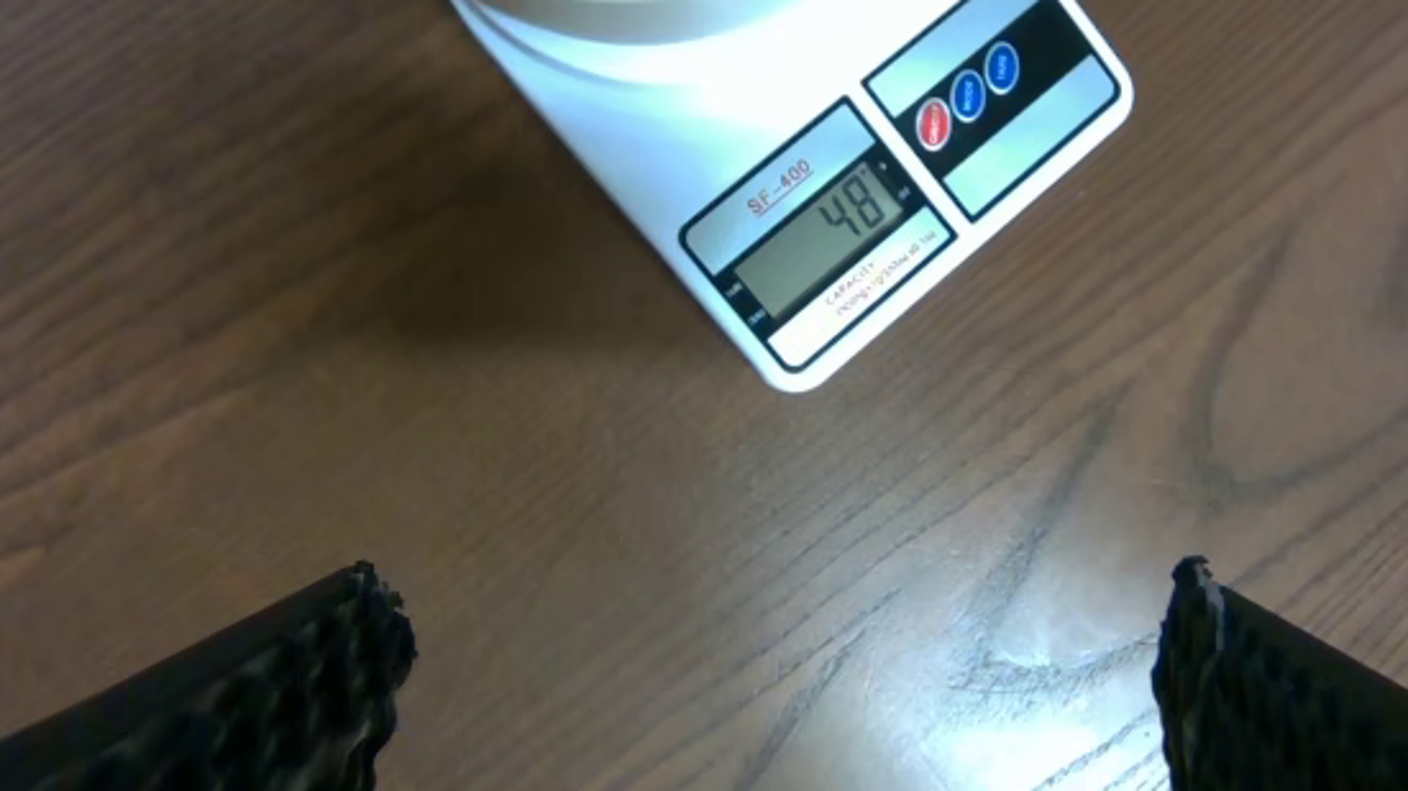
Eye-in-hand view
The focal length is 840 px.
> How far should the jaws open to grab the display at pixel (853,208)? Tell me briefly.
Around 0.8 inches across.
